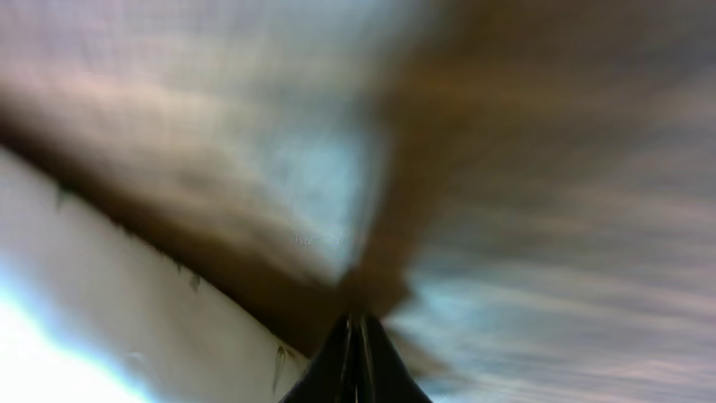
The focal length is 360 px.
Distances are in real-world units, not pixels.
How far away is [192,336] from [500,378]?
0.281 ft

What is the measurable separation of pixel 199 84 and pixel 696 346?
0.110 meters

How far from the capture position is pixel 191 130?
66mm

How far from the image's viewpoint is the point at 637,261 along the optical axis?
6.4 centimetres

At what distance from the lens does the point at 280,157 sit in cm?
6.6

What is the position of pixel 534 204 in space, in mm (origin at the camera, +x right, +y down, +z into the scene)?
(30, 1, 60)

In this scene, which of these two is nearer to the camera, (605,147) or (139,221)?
(605,147)

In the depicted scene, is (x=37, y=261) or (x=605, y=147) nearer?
(x=605, y=147)

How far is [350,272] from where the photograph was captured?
0.277 ft

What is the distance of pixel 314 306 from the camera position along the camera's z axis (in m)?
0.098

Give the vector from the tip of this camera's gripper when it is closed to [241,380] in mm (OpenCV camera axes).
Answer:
(-30, 13, 1)

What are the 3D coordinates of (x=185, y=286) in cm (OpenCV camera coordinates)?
(-4.5, 2.3, 9.6)

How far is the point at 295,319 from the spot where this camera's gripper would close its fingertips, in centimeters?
2.1

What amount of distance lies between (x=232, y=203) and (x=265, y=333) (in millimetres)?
49

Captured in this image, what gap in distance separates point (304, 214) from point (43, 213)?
0.061 meters

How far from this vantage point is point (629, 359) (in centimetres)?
8.4

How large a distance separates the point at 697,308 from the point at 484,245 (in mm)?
42

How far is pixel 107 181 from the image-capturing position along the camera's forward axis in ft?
0.268

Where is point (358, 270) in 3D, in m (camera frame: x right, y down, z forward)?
(0.001, 0.016, 0.084)

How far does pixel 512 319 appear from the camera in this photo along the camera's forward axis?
0.273 feet

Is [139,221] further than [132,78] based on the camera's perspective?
Yes

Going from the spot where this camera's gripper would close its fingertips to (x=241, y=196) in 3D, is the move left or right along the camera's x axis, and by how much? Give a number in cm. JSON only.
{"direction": "left", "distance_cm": 2.3}

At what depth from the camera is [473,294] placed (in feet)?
0.264
